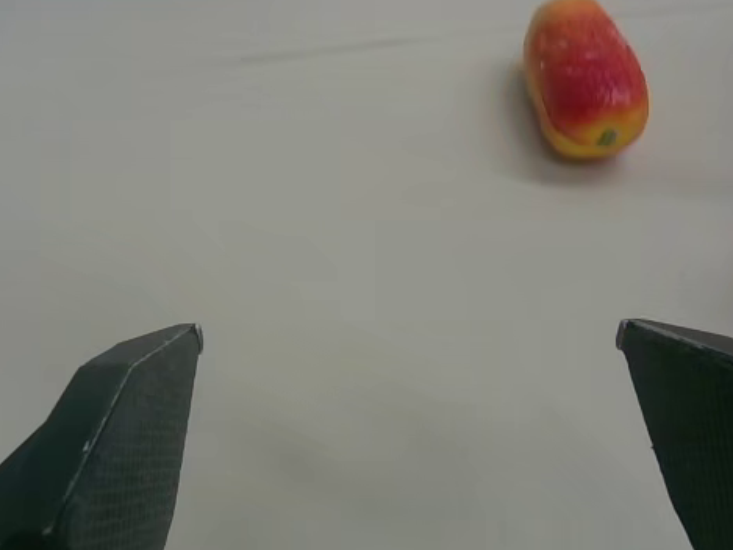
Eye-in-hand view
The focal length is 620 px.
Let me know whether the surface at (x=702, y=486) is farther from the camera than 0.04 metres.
yes

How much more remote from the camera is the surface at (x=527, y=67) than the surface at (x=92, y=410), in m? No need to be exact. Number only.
0.24

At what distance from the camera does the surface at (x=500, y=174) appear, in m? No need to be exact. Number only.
0.25

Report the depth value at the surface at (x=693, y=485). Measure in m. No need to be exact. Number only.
0.08

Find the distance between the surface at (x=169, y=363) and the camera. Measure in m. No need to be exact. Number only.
0.08

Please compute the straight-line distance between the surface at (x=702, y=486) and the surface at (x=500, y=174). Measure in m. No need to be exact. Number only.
0.19

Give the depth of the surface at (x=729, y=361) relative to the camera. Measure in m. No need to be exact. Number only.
0.08

